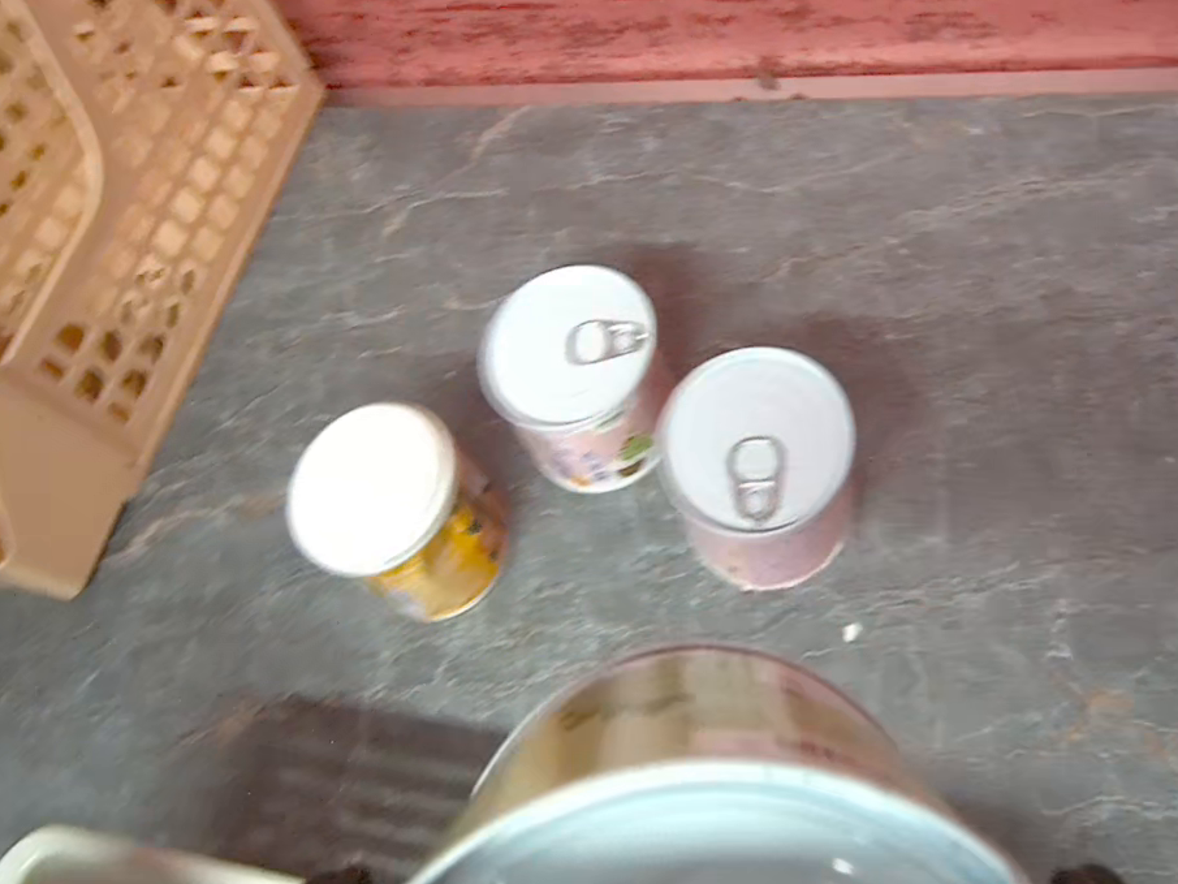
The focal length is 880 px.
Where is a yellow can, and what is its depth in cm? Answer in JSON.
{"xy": [392, 509], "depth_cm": 33.7}
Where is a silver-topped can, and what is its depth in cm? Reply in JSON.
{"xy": [574, 362], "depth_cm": 36.9}
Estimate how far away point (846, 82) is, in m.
0.49
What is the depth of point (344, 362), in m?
0.47
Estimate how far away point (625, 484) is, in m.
0.41
